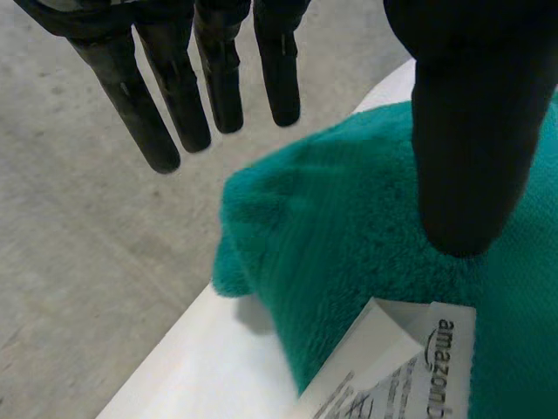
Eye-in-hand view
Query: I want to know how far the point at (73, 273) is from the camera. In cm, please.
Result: 45.3 cm
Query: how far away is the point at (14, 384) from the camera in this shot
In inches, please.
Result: 15.9 in
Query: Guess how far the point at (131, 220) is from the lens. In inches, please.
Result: 19.7 in
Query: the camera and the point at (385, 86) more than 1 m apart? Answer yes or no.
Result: No
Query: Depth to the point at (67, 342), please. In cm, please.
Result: 43.5 cm
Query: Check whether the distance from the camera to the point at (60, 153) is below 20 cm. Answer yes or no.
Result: No
